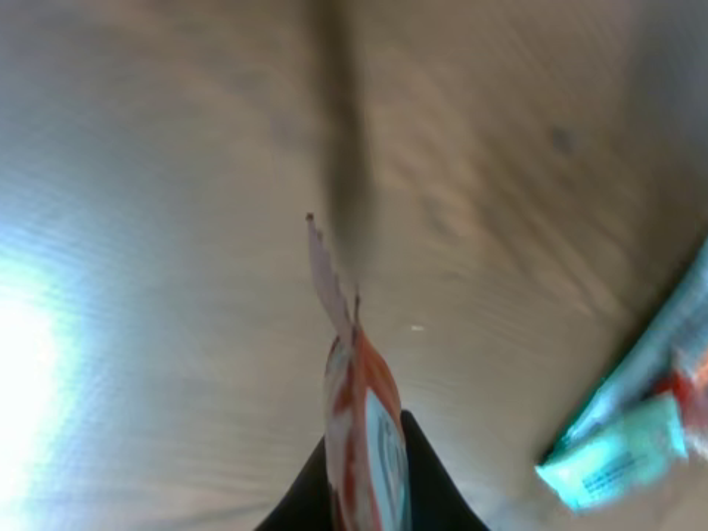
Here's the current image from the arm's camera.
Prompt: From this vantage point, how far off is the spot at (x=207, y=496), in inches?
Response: Estimated at 10 in.

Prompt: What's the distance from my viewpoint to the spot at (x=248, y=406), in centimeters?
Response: About 24 cm from the camera.

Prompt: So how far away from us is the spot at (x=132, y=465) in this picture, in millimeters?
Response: Around 223 mm.

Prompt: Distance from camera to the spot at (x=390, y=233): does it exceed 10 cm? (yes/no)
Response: yes

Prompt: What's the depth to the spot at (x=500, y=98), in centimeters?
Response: Somewhere near 22 cm.

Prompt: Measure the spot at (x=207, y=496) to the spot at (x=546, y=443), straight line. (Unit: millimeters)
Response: My estimate is 302 mm.

